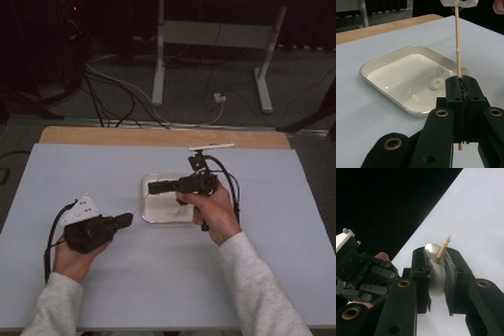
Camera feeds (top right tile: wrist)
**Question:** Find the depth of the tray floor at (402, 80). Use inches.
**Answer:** 10.9 inches

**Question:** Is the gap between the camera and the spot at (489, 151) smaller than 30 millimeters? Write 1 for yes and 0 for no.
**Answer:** 0

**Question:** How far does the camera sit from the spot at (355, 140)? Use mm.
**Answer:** 193 millimeters

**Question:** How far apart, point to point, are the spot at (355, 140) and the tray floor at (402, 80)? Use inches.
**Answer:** 4.7 inches

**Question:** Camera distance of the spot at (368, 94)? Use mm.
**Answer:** 252 millimeters

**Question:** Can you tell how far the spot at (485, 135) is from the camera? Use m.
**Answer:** 0.068 meters

